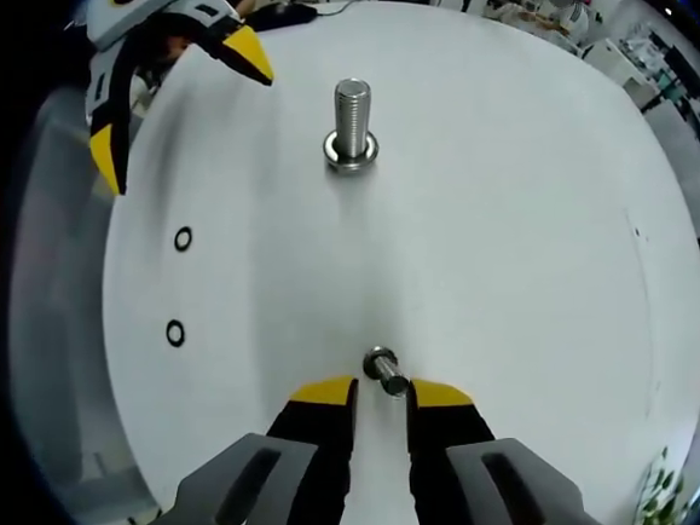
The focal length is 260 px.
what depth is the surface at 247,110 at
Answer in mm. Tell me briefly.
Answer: Looks like 189 millimeters.
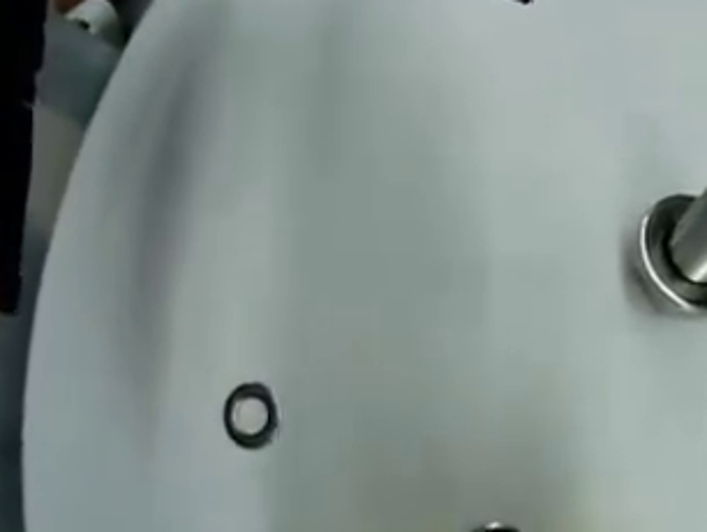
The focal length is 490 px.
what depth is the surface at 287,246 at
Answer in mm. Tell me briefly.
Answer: Looks like 157 millimeters.
